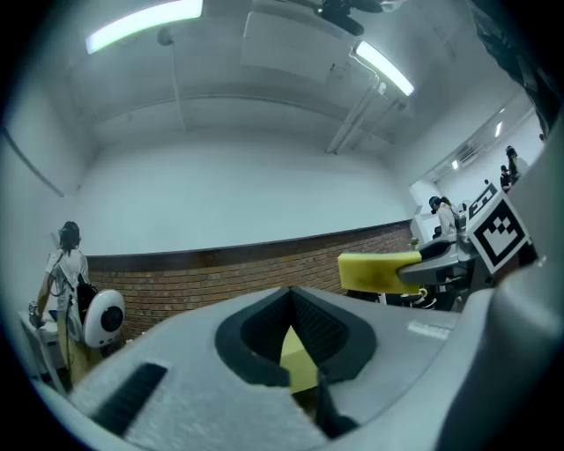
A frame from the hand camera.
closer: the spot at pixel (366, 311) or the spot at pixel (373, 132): the spot at pixel (366, 311)
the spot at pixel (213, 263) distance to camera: 1.07 m
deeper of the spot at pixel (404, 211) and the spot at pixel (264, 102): the spot at pixel (404, 211)
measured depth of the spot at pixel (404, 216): 2.04 m
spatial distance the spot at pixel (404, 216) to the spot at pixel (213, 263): 3.10 m
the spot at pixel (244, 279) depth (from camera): 1.09 m
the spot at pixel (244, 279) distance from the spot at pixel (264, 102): 2.11 m
